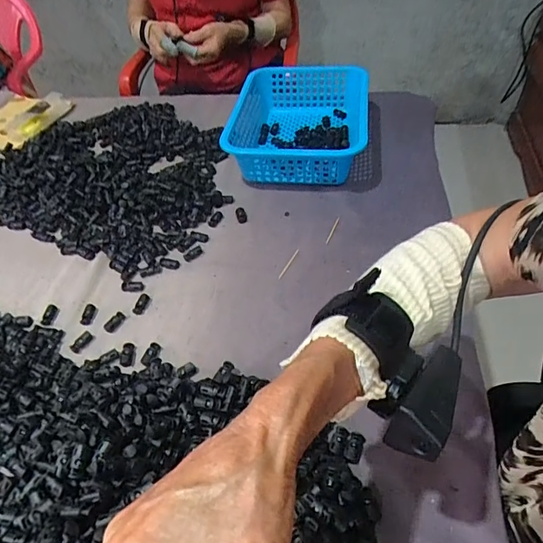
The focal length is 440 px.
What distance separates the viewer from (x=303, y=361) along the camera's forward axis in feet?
0.743

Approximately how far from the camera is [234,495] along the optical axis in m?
0.172

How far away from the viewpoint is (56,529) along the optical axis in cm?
33.8

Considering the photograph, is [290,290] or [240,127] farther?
[240,127]

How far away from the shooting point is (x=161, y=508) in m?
0.170

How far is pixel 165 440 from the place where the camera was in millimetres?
410

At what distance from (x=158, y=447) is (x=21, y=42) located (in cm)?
141.2

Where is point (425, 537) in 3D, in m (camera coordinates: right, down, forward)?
(0.127, 0.220, 0.362)

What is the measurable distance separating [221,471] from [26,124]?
2.972 feet

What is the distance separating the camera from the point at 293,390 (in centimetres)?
20.7

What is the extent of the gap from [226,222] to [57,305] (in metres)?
0.257

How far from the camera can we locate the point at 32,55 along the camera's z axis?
1.265 meters

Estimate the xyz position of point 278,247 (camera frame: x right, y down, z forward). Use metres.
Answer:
(0.009, -0.034, 0.614)

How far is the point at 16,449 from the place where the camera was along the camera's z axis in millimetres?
429

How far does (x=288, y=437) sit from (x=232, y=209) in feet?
1.685

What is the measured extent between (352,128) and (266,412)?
2.489 feet

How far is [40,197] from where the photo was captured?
2.330 feet

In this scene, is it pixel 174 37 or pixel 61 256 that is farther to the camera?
pixel 174 37

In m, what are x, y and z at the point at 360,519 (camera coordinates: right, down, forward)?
(0.074, 0.206, 0.365)

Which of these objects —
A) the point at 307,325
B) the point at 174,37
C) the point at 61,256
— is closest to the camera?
the point at 307,325

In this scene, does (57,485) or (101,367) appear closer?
(57,485)

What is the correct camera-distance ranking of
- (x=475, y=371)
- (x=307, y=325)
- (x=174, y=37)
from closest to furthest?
1. (x=475, y=371)
2. (x=307, y=325)
3. (x=174, y=37)

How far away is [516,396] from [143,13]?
3.796 feet
